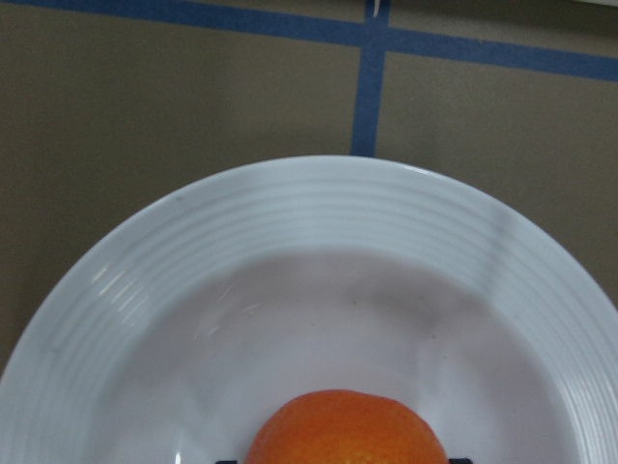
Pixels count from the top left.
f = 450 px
The distance between the lens and pixel (379, 53) is 18.1 cm.
Relative to the camera, pixel (184, 403) sits at a depth of 16.3 cm.
Seen from the camera, pixel (607, 118) lies further off than pixel (380, 273) by about 2.5 cm.
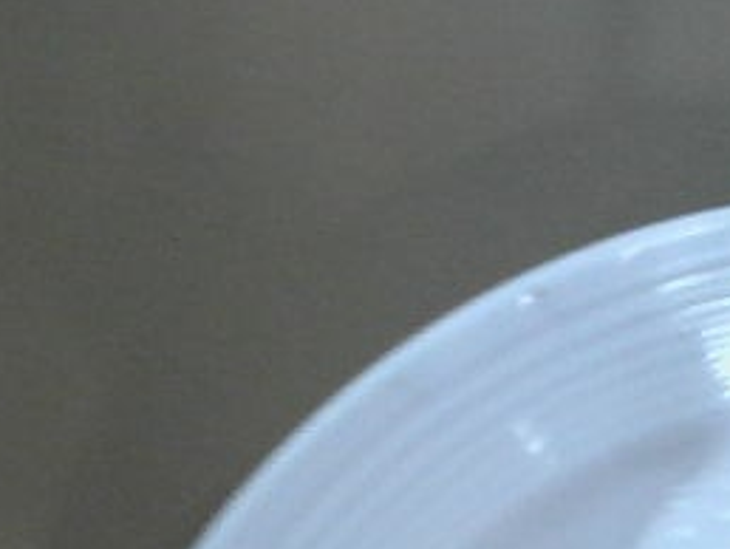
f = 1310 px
The distance between the lens and pixel (530, 346) is 18.0 cm.
Relative to the camera, pixel (230, 284) sits at a depth of 21.4 cm.
Seen from the camera, pixel (1, 7) lies further off than pixel (329, 541) by about 3.2 cm.
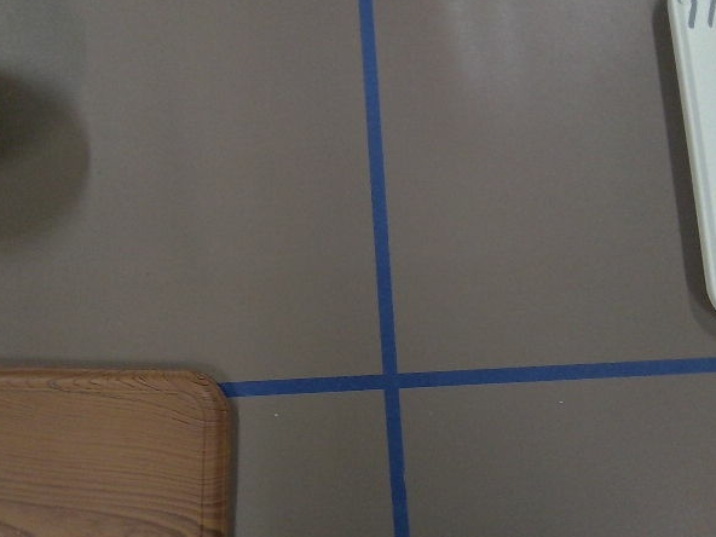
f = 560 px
The distance between the lens and pixel (555, 198) is 39.2 cm.
Relative to the camera, pixel (599, 408) sits at a depth of 37.7 cm.
